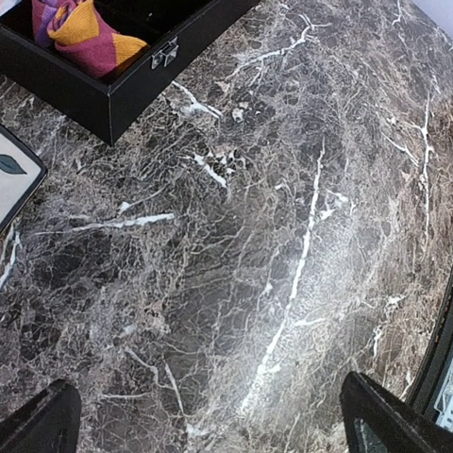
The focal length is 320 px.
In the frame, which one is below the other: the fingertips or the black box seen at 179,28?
the fingertips

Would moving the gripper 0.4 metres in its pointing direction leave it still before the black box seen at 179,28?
no

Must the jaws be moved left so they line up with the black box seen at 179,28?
yes

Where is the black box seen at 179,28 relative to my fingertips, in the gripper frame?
left 0.023 metres, up 0.140 metres, forward 0.204 metres

